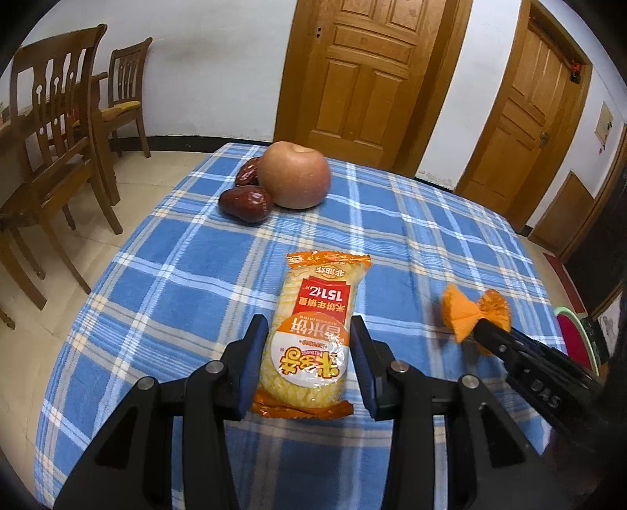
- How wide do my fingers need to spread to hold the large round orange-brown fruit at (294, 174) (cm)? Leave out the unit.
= 7.2
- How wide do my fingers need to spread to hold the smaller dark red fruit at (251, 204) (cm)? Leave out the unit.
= 3.2
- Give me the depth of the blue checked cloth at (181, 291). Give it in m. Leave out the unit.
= 0.159
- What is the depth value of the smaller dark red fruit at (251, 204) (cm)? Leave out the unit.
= 20.5
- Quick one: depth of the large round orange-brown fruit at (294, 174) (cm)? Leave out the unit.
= 20.9
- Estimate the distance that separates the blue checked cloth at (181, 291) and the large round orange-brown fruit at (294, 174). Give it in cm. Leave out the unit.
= 13.8
